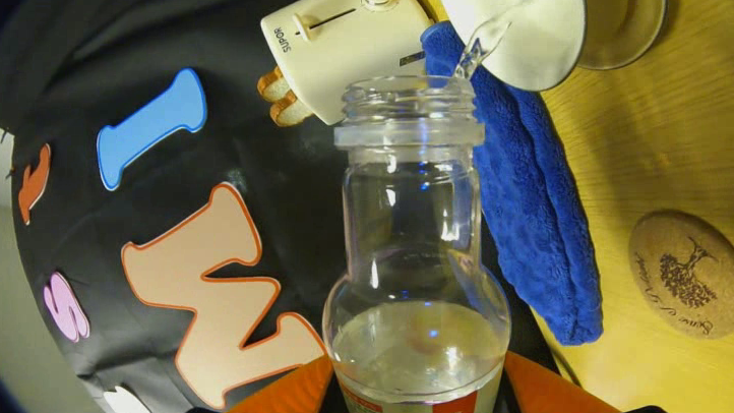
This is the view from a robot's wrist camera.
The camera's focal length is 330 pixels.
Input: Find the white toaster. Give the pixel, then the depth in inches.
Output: <339, 41>, 9.9 in
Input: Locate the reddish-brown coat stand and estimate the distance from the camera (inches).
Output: I can't spot any reddish-brown coat stand.
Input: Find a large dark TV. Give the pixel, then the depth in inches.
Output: I can't tell, because I don't see any large dark TV.
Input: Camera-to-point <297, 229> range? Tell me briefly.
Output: Roughly 19.2 in.
